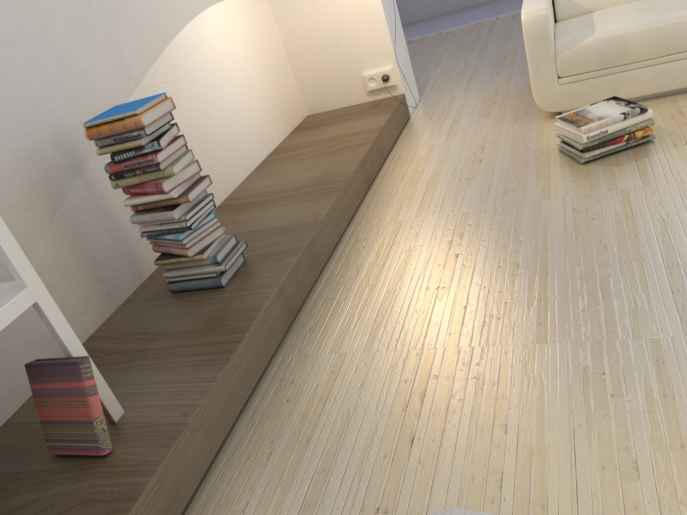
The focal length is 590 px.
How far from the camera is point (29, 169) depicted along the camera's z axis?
2034mm

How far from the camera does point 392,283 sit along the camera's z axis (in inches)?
86.2

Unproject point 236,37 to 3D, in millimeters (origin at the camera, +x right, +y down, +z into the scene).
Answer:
(-608, -1248, 3380)

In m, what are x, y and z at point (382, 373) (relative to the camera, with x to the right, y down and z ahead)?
(0.11, 0.34, 1.77)

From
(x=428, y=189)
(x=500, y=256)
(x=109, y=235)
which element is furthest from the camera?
(x=428, y=189)

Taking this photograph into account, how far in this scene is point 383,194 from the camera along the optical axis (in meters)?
2.94

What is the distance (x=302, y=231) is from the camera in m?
2.43

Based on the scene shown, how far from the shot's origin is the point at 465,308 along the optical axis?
1.92 metres

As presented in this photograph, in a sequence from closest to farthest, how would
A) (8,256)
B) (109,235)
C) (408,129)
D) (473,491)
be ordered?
(473,491) → (8,256) → (109,235) → (408,129)

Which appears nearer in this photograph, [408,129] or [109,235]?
[109,235]

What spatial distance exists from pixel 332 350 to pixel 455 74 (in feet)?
10.7

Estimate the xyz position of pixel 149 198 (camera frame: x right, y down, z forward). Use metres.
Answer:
(-0.68, -0.21, 2.09)

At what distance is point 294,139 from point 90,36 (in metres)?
1.52

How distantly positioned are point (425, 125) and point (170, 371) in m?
2.45

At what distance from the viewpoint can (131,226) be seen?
245 centimetres

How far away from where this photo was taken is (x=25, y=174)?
2017mm

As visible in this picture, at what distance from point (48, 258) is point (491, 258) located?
1.56 m

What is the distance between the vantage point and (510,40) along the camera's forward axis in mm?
4972

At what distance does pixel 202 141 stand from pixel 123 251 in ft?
2.69

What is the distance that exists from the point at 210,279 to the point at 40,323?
0.58 m

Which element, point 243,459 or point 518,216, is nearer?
point 243,459

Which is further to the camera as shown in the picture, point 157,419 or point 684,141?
point 684,141

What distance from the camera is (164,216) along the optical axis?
2.08 m
